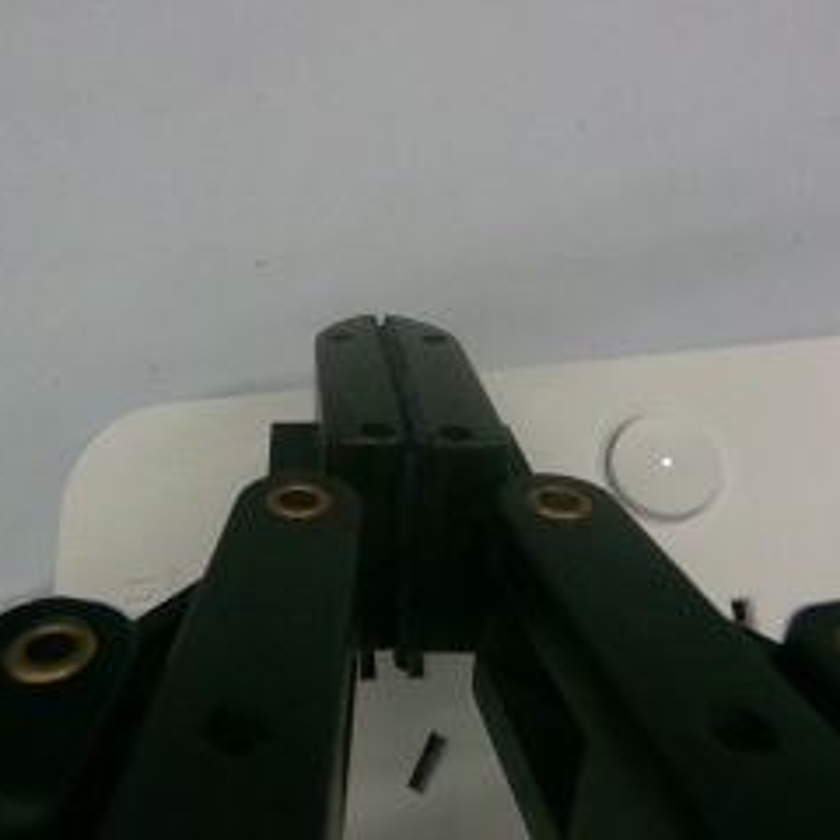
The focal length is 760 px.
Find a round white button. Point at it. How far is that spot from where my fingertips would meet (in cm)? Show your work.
Where the fingertips would meet: pixel (393, 433), depth: about 11.2 cm
Round white button: pixel (666, 463), depth: about 10.9 cm
Forward = object depth - fingertip depth = 10.9 - 11.2 = -0.3 cm
Right of the fingertips: about 3.9 cm
Down from the fingertips: about 0.4 cm
Straight-line distance = sqrt(forward^2 + right^2 + down^2) = sqrt((-0.3)^2 + 3.9^2 + 0.4^2) = 3.9 cm
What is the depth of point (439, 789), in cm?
10.0
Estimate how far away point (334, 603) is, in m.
0.06
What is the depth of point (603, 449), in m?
0.11
